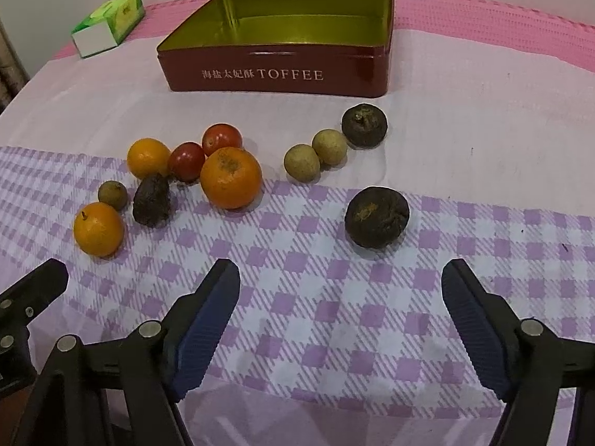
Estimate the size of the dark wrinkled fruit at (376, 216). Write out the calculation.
Actual size ≈ 3.6 cm
Edges: (369, 248), (384, 187)
Apparent size = √((384 - 369)² + (248 - 187)²) = 63 px
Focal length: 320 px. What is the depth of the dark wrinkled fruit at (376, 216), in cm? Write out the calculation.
Depth = focal length × actual size / apparent size = 320 × 3.6 / 63 = 18.3 cm
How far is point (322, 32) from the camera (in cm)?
36.2
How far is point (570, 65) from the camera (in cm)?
31.9
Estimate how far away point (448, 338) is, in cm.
14.9
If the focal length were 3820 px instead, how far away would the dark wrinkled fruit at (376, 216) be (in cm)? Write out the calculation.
Depth = focal length × actual size / apparent size = 3820 × 3.6 / 63 = 218.3 cm
